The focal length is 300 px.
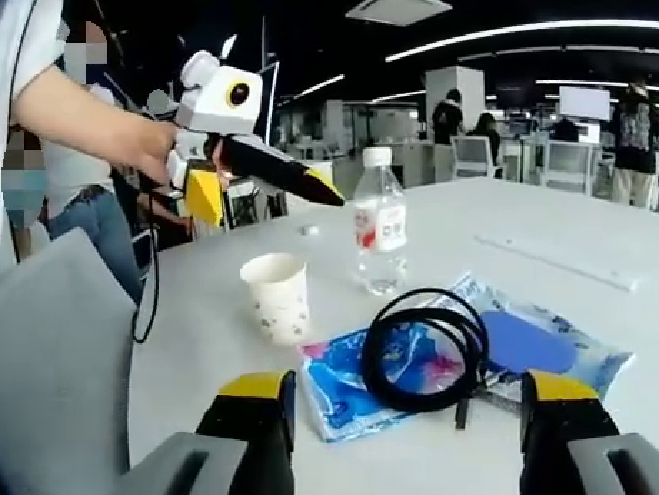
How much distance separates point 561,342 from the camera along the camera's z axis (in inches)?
8.06

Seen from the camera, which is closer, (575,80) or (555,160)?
(555,160)

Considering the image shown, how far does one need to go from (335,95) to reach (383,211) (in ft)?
17.773

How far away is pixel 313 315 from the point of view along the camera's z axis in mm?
343

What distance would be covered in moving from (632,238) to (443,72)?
5390 mm

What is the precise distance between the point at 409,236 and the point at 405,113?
5106 millimetres

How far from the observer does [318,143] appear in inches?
203.08

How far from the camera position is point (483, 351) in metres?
0.196

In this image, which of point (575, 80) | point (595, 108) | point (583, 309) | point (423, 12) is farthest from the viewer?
point (575, 80)

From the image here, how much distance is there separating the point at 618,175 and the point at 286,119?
492.1 cm

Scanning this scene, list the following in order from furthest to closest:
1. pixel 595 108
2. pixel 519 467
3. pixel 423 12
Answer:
pixel 423 12, pixel 595 108, pixel 519 467

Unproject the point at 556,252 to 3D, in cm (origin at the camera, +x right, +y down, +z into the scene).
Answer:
(36.4, 1.0, 38.8)

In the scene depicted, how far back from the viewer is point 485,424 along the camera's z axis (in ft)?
0.548

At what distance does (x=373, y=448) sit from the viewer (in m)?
0.173

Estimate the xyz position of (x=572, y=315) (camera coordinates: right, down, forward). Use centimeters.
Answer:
(25.9, 7.8, 24.4)

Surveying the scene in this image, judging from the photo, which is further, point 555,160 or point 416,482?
point 555,160

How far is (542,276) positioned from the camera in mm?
331

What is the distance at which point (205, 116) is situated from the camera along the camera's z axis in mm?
236

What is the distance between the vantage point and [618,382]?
145 mm

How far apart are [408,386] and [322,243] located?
376 millimetres

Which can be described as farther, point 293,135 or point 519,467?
point 293,135

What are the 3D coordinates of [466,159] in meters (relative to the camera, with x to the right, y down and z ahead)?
(1.381, -0.919, 2.775)

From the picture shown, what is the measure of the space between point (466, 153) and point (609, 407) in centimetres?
306.8
